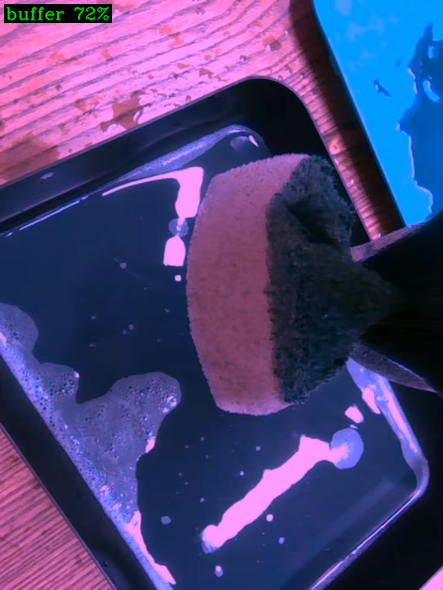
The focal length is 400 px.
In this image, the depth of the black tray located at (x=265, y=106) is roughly 21 cm.
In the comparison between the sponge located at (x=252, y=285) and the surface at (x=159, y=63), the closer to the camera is the sponge located at (x=252, y=285).
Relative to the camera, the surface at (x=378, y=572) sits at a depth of 22 cm.
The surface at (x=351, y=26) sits 25 cm from the camera.
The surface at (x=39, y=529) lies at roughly 19 cm from the camera.
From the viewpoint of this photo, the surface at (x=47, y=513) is 19 cm away.
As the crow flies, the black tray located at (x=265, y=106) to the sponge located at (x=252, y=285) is 17 cm.
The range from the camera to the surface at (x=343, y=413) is 24 cm.
